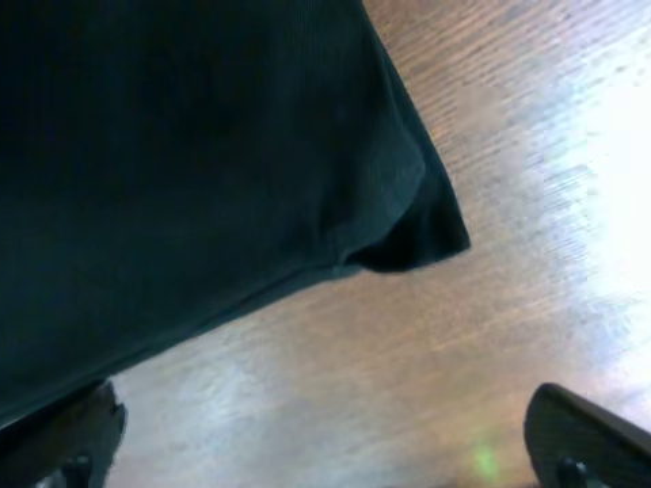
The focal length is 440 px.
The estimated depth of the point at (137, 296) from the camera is 18.6 centimeters.
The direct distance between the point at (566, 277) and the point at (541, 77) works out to 7.7 centimeters.
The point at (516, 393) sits 20.3 centimeters from the camera.
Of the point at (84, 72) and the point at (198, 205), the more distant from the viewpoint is the point at (198, 205).
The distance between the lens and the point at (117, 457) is 25.6 centimeters.
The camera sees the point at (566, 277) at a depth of 16.8 centimeters.
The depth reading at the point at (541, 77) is 13.2 centimeters.
